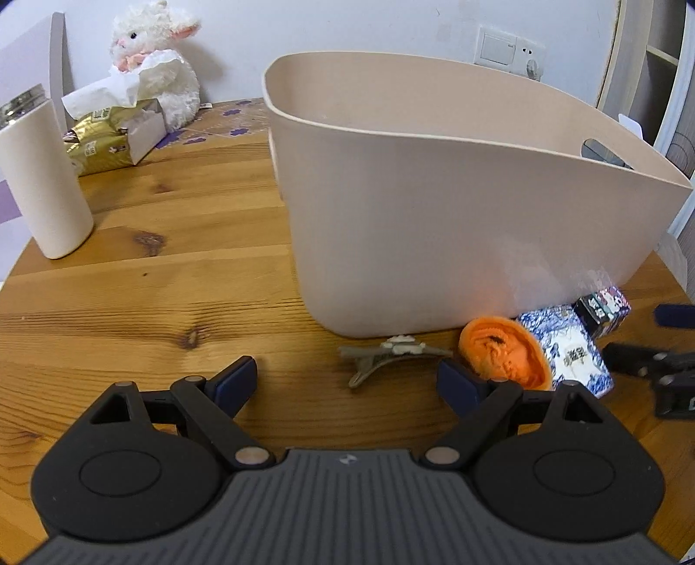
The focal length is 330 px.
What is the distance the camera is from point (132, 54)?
29.9cm

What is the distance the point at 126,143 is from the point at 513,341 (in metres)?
0.432

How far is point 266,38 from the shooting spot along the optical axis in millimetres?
422

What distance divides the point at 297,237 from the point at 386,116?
19.5cm

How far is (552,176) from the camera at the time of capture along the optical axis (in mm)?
92

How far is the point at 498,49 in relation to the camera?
0.465 meters

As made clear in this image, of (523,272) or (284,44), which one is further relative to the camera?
(284,44)

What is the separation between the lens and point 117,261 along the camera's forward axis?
0.209 metres

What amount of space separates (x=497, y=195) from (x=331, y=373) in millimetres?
115

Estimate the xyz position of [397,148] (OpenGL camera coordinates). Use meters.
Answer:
(0.014, 0.037, -0.083)

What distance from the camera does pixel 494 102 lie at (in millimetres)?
261

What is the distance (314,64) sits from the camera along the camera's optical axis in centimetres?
21.5

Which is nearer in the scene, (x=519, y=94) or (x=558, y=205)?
(x=558, y=205)

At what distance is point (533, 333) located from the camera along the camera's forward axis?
0.157 metres

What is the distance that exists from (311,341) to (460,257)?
9.2 centimetres

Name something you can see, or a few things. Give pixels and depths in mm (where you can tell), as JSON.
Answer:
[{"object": "white bottle", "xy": [43, 178]}, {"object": "hair clip", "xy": [386, 354], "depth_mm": 162}, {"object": "round wooden table", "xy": [143, 278], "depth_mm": 198}]

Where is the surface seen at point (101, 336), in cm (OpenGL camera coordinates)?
(-16.0, -3.5, -16.3)

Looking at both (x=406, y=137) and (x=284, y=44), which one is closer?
(x=406, y=137)
